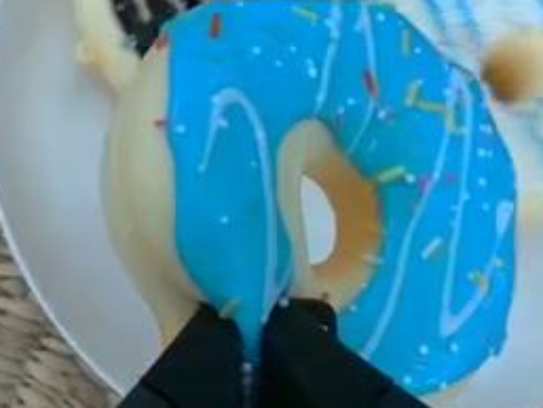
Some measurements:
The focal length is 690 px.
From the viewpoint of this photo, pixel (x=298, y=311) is 9.9 cm away.
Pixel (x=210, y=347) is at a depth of 8.3 cm.
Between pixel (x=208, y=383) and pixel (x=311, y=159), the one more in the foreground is pixel (x=208, y=383).
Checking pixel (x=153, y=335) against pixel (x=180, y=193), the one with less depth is pixel (x=180, y=193).
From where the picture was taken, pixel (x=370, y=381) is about 7.7 cm away.
